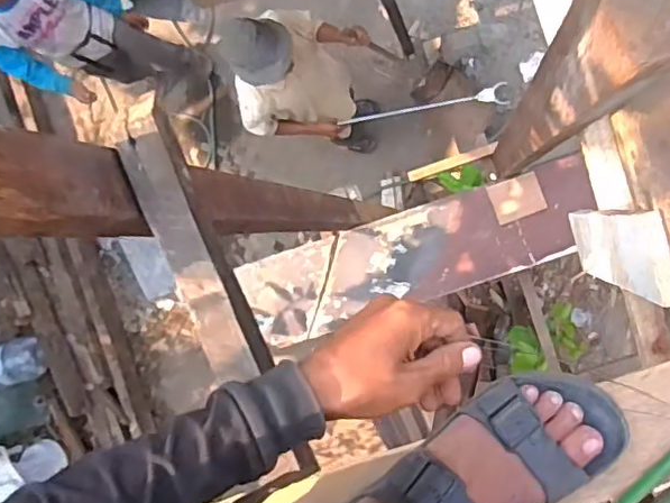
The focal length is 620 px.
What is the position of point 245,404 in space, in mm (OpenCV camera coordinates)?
(-47, 86, 378)

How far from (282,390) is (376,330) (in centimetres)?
6.5

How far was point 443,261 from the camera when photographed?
4.963ft

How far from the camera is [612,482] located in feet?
1.699

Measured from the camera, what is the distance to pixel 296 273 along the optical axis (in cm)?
161.0

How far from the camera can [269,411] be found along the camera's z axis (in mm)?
374

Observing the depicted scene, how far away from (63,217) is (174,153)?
0.132m

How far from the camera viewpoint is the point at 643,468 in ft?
1.674

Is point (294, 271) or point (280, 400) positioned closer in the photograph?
point (280, 400)

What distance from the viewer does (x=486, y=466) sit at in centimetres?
50.3

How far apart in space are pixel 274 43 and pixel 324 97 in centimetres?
62.3

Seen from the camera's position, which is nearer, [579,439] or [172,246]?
[579,439]

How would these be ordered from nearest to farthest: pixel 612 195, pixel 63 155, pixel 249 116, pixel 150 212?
pixel 63 155
pixel 150 212
pixel 612 195
pixel 249 116

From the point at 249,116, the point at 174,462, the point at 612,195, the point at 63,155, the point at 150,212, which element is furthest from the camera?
the point at 249,116

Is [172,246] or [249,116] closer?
[172,246]

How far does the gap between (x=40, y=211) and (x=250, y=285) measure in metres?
1.146

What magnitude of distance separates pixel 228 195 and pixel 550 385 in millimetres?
496

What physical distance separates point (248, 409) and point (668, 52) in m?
0.313

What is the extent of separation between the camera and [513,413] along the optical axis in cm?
50.5

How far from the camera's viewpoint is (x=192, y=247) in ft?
2.001

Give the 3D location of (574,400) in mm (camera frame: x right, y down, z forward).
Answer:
(208, 131, 517)

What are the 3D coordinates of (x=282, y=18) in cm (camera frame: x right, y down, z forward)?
(-17.7, -86.6, 241.1)

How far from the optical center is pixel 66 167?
1.811 feet
